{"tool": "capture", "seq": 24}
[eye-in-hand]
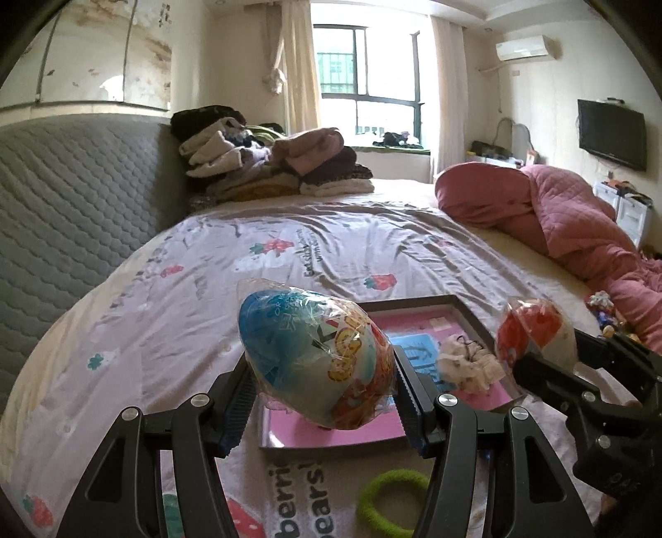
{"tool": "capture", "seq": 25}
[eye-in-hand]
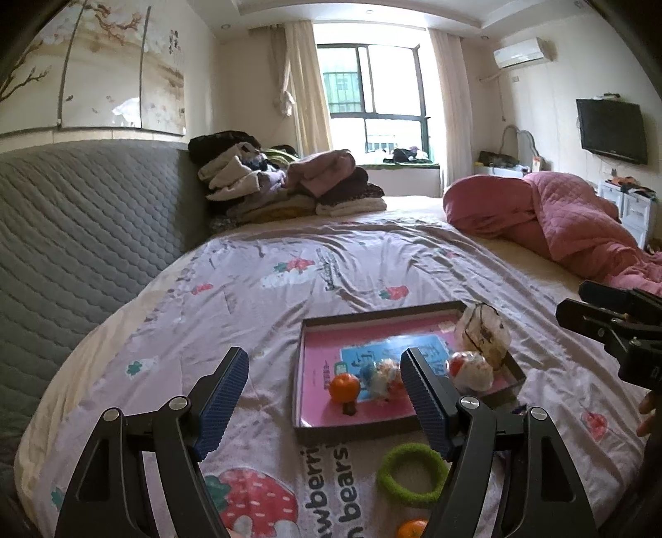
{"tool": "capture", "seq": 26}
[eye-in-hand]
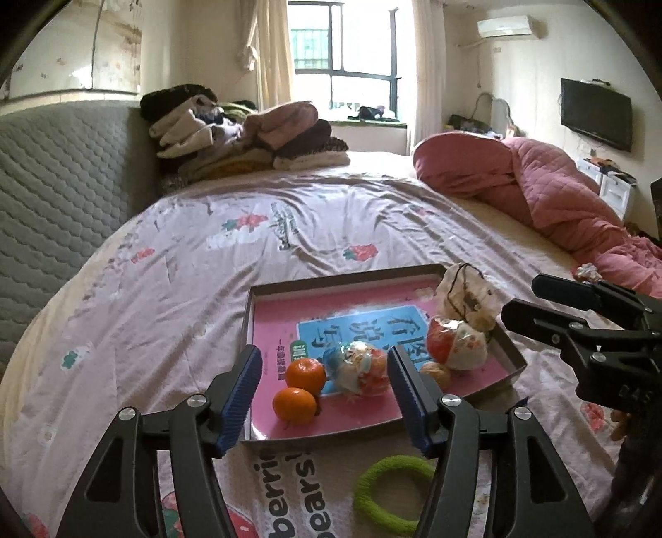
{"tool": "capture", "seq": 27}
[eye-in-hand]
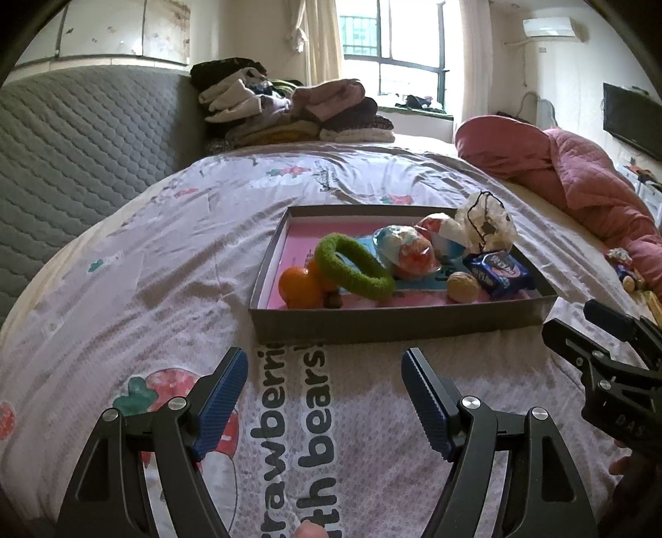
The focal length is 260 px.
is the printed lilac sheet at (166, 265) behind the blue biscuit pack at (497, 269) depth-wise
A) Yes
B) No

A

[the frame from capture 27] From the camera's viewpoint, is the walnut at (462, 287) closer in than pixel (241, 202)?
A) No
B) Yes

B

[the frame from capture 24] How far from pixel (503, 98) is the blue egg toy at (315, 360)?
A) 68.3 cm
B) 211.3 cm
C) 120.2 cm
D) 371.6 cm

D

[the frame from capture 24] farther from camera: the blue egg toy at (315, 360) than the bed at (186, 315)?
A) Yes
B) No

B

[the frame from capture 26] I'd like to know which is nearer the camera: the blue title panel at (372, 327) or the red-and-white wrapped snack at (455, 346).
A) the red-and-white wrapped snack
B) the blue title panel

A

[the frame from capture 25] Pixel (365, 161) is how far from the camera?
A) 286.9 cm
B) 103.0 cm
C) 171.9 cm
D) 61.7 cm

A

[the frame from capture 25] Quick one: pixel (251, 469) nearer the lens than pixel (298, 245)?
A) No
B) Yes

B

